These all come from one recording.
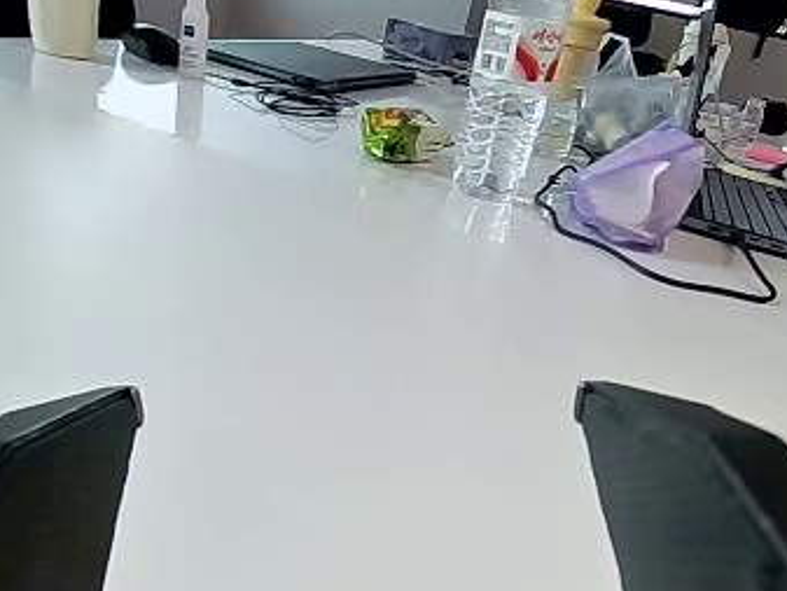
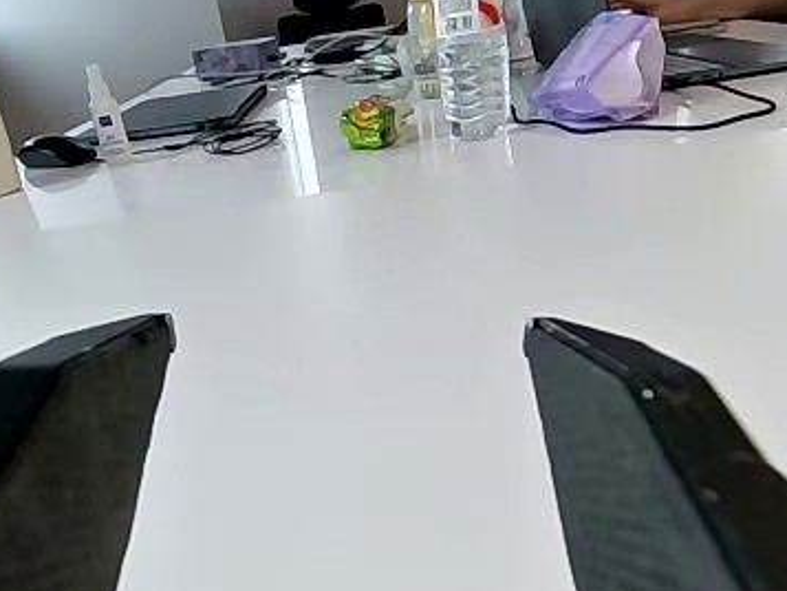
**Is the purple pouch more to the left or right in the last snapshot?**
Right

